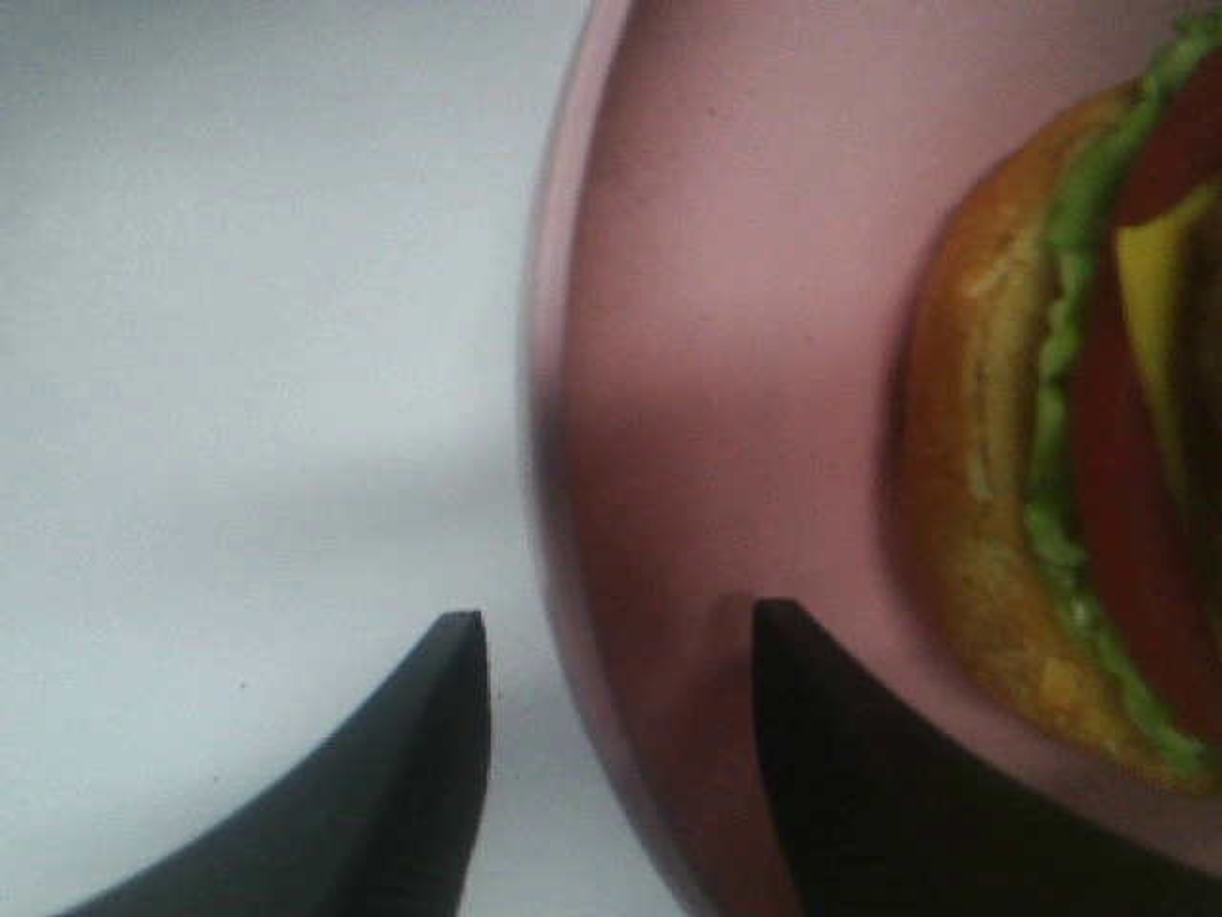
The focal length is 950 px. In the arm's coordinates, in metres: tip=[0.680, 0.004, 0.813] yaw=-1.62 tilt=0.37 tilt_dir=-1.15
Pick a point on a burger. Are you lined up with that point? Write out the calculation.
Burger: pixel (1062, 444)
Where the gripper would land: (490, 519)
Offset right in the image ≈ 0.056 m
Offset up in the image ≈ 0.028 m
Image right, in the arm's axes = (cos(yaw), sin(yaw)) = (cos(-1.62), sin(-1.62)) = (-0.049, -0.999)
Image up, in the arm's axes = (-sin(yaw), cos(yaw)) = (0.999, -0.049)
Move = offset right · image right + offset up · image up = 0.056 · (-0.049, -0.999) + 0.028 · (0.999, -0.049) = (0.025, -0.057) m
Target = tip + move = (0.680, 0.004) + (0.025, -0.057) = (0.705, -0.053) m
Length of the move = √(0.025² + (-0.057)²) = 0.062 m
Lined up (within 0.02 m)? 0.062 ≥ 0.02, so no
